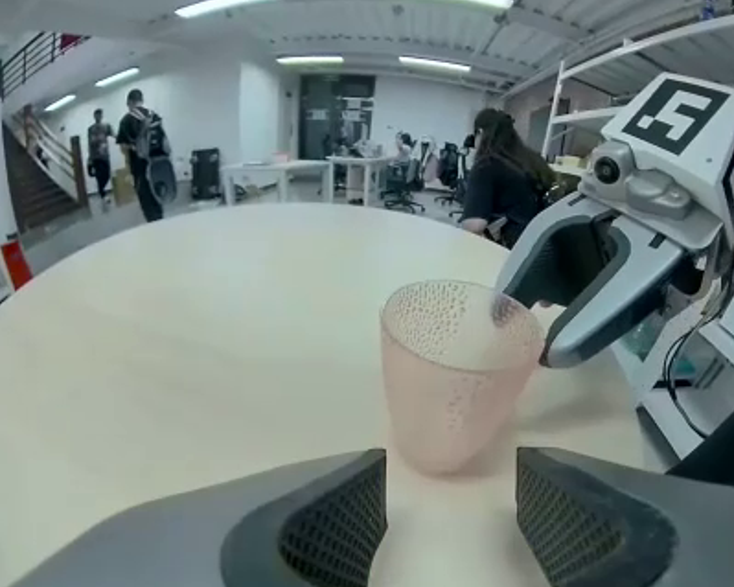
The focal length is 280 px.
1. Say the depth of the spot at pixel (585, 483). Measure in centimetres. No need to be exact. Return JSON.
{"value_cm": 5}
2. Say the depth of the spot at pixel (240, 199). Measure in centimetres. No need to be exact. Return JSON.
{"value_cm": 461}
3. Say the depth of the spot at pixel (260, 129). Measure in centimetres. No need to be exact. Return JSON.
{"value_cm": 478}
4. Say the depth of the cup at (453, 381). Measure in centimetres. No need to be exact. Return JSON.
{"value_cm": 10}
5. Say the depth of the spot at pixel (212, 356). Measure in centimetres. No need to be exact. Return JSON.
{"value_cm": 26}
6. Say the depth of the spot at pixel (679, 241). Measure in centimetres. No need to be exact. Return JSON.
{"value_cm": 8}
